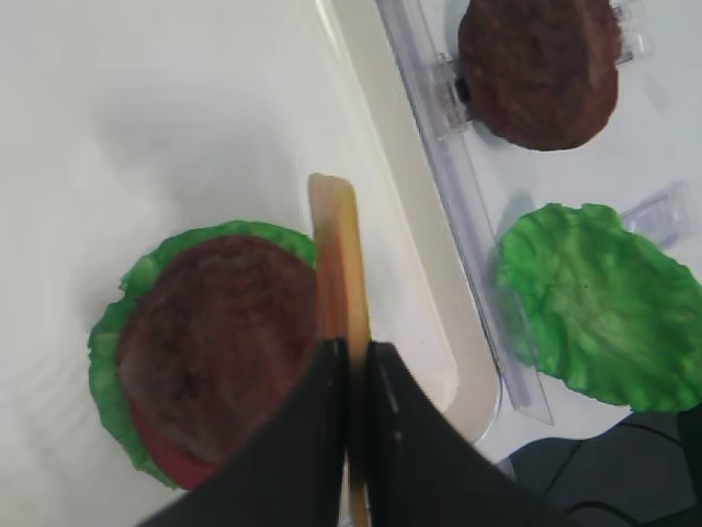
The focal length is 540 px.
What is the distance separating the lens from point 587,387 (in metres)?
0.305

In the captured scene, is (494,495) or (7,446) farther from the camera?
(7,446)

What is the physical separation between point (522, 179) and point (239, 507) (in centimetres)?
28.9

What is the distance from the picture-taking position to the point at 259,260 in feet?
0.697

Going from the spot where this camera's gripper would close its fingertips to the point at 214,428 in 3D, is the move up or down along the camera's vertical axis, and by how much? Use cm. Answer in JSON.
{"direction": "down", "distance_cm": 4.5}

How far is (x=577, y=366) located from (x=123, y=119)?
0.265 metres

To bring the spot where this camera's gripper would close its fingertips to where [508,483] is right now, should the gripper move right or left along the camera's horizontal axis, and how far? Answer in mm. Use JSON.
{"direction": "right", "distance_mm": 18}

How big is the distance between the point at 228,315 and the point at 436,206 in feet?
0.385

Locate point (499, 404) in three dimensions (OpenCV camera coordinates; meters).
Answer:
(0.078, 0.088, 0.288)

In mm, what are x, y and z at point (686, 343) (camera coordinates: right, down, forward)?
(149, 46, 242)

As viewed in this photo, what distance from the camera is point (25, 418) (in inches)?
8.72

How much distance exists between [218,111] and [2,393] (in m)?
0.147

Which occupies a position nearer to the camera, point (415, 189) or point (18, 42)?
point (18, 42)

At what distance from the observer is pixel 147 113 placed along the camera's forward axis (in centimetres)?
23.6

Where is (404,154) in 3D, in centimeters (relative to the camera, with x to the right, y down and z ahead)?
(2.6, -4.3, 27.1)

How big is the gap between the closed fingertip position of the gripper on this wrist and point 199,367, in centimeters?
10.5

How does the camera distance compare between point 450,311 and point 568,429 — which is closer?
point 450,311

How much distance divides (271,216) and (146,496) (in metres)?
0.137

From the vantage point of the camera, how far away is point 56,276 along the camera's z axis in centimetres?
22.5

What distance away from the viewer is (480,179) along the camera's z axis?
30.6 centimetres

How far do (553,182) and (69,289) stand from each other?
26.6cm

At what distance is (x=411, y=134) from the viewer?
0.264m

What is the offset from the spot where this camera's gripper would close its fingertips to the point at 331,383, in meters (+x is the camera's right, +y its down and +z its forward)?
(-0.005, -0.002, -0.026)

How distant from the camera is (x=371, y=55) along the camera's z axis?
262mm

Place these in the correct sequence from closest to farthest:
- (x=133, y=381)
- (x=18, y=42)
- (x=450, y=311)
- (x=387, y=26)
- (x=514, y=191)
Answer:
(x=133, y=381)
(x=18, y=42)
(x=387, y=26)
(x=450, y=311)
(x=514, y=191)

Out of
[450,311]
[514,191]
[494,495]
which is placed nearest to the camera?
[494,495]

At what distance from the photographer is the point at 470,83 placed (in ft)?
0.936
